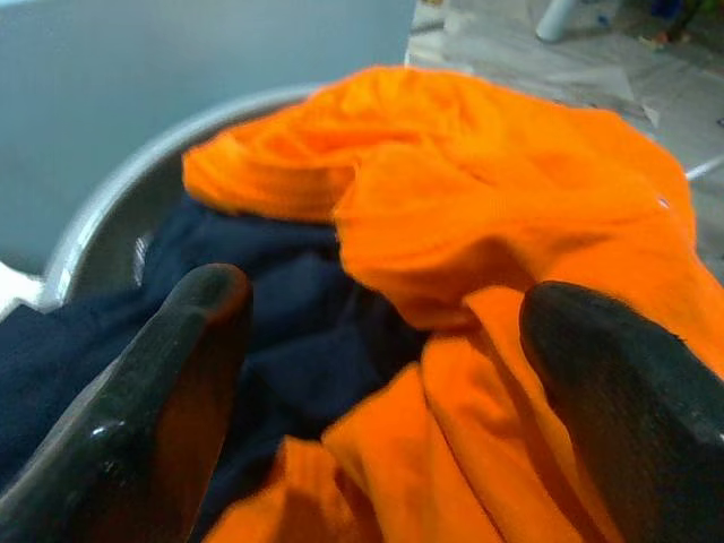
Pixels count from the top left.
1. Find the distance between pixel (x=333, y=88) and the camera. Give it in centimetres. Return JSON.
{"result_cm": 23.7}
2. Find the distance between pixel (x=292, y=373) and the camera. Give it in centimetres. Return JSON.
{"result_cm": 15.2}
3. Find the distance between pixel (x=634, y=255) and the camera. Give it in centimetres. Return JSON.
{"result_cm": 11.0}
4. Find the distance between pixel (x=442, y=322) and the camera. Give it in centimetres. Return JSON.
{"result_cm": 13.4}
